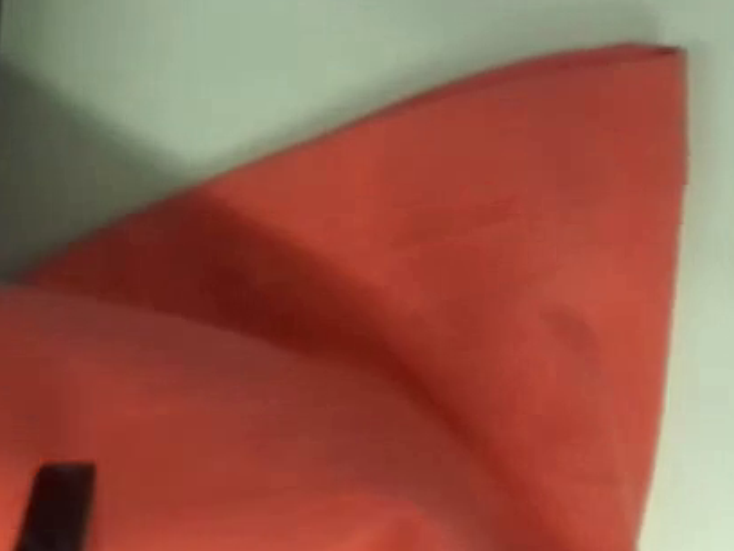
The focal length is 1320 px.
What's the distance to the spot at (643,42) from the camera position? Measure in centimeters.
20.5 cm
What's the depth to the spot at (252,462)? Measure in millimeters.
171 mm
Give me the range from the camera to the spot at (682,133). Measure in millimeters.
203 mm
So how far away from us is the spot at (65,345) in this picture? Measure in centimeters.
16.5 cm
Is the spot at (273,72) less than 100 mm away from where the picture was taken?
nope
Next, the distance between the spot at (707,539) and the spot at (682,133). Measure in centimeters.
7.0 cm
